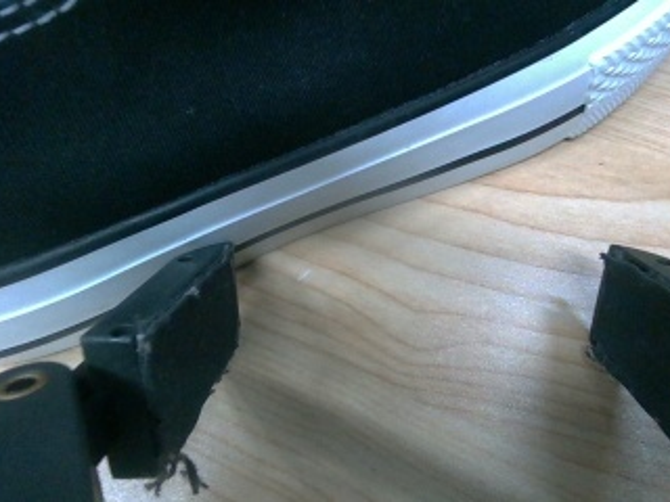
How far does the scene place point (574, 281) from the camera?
0.338ft

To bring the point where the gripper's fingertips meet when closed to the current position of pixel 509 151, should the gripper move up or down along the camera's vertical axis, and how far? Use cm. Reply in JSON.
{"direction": "up", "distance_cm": 3.1}

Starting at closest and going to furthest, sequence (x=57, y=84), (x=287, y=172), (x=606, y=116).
(x=57, y=84) < (x=287, y=172) < (x=606, y=116)

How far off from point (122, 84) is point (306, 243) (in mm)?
55

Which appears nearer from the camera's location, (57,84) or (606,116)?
(57,84)

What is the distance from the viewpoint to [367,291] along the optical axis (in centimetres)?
10.6

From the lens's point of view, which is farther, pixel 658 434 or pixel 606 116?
pixel 606 116

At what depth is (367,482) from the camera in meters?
0.087

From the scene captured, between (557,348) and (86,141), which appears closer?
(86,141)

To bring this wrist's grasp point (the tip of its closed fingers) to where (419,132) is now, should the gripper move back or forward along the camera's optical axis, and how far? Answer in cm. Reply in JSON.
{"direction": "back", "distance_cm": 1.8}

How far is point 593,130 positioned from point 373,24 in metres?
0.080

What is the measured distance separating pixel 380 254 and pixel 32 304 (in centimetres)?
7.0

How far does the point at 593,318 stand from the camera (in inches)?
3.65

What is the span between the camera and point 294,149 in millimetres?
87

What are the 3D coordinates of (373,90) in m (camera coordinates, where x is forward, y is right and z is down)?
(0.086, 0.008, -0.031)

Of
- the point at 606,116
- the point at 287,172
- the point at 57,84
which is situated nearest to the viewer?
the point at 57,84

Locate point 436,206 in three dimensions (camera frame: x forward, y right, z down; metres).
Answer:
(0.115, 0.026, -0.012)

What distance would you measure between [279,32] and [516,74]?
1.99 inches

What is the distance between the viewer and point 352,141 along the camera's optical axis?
0.292 ft

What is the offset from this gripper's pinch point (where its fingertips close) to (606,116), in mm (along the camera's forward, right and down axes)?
(13, 60, -45)

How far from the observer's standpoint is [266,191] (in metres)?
0.090

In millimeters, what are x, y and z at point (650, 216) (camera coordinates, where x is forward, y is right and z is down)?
(109, 80, -9)

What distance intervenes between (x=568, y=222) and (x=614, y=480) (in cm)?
5.8

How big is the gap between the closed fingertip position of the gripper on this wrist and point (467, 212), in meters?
0.023

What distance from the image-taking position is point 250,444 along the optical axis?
0.304 ft

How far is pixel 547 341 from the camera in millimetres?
97
